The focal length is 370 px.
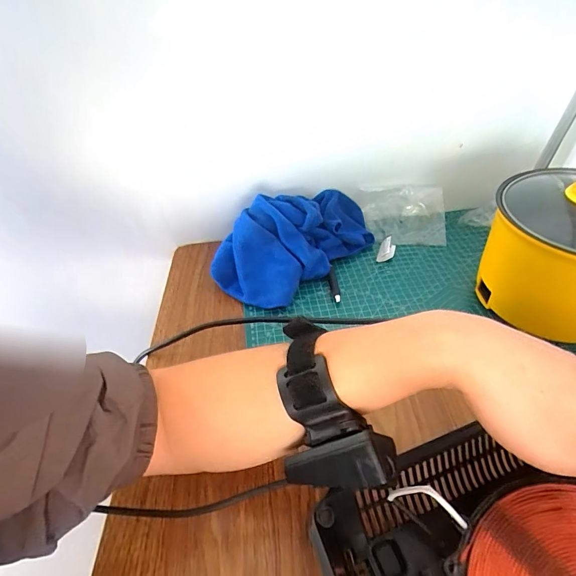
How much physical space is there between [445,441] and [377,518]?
0.075 metres

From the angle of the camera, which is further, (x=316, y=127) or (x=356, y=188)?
(x=356, y=188)

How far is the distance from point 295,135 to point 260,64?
0.559 ft

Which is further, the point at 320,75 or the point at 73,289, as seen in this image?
the point at 73,289

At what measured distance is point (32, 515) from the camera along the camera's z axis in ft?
0.718

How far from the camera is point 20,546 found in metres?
0.221

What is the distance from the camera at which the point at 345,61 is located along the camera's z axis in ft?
0.779

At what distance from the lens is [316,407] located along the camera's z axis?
0.232 m

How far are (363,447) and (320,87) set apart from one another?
0.792 feet

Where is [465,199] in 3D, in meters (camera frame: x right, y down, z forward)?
(0.315, -0.157, 0.655)

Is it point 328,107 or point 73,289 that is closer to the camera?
point 328,107

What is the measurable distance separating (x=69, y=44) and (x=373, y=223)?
0.433 meters

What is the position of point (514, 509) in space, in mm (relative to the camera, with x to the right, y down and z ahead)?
(144, 141, 237)

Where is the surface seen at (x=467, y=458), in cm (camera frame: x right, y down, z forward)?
(13.7, 13.1, 28.4)

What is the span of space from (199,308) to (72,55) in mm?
290

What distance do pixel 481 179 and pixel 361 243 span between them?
0.854 feet

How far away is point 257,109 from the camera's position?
0.934ft

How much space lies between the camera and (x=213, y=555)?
0.283 metres

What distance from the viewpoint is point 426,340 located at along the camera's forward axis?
0.204 meters

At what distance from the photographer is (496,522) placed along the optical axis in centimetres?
23.1

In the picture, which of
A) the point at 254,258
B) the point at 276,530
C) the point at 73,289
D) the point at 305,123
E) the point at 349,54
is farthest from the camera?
the point at 73,289

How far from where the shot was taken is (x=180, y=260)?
0.554m

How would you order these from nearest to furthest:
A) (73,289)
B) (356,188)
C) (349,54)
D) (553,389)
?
(553,389)
(349,54)
(356,188)
(73,289)
